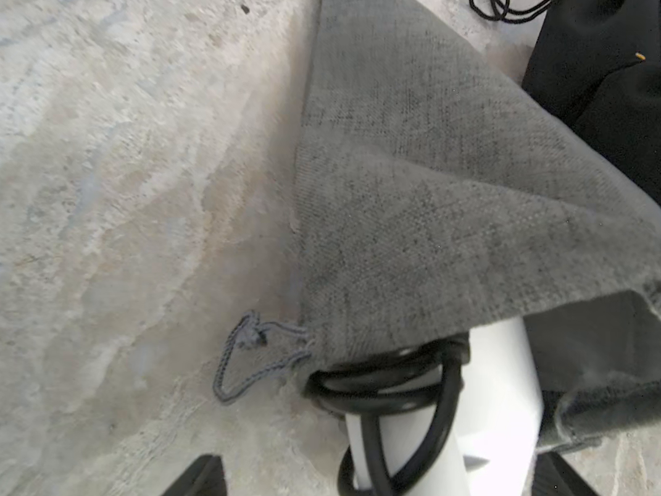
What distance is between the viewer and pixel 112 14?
185 mm

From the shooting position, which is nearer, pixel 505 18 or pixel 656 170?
pixel 656 170

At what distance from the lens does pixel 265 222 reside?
7.62 inches

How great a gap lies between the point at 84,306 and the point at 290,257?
0.258 ft

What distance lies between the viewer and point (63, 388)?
0.151 metres

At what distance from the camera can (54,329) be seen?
154mm

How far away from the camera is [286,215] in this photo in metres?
0.199

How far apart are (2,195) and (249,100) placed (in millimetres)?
100

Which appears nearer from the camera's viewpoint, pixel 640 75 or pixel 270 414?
pixel 270 414

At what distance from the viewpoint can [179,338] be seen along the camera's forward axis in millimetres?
169

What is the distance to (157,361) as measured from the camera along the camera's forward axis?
16.4 centimetres

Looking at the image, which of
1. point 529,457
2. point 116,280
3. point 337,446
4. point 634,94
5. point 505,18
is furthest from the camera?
point 505,18

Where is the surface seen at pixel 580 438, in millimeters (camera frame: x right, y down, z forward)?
(78, 56, 123)

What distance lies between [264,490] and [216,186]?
118mm

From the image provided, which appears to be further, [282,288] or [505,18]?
[505,18]

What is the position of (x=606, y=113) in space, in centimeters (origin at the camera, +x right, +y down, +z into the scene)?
(16.1, -7.3, 22.1)

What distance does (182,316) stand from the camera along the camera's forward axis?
17.1cm

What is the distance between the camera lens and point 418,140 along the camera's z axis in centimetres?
15.6

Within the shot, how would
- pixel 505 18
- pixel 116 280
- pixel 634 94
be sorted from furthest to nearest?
pixel 505 18, pixel 634 94, pixel 116 280

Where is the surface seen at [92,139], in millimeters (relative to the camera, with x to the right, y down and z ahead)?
(-90, -40, 171)

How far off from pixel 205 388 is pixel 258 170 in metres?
0.090

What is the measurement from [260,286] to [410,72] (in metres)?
0.109

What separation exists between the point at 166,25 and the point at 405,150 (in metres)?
0.123
